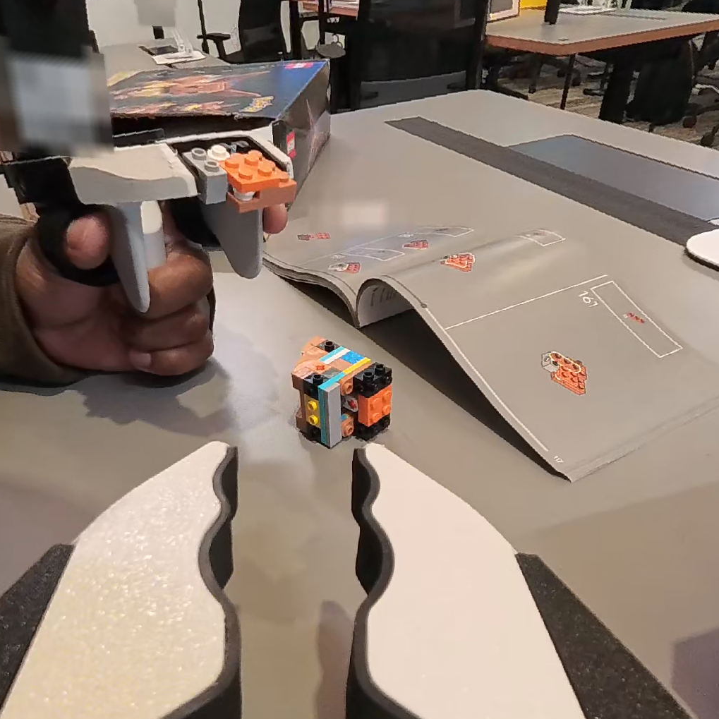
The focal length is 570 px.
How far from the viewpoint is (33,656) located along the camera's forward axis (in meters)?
0.063

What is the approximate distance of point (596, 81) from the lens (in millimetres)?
5411

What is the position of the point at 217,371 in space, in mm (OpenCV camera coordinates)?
(-85, 11, 334)

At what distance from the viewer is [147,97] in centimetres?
60.9

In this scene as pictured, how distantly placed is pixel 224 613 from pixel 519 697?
4.1 centimetres

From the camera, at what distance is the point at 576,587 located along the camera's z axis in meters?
0.205

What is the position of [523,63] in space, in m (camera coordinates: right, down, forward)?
(1.320, -2.352, 5.708)

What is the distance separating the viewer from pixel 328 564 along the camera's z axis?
21.2cm

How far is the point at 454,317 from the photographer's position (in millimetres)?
314

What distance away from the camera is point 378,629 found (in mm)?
74

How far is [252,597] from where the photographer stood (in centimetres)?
19.8

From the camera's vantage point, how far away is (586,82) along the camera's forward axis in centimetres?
543.7

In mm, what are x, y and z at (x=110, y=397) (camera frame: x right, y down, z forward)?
(-143, 24, 312)
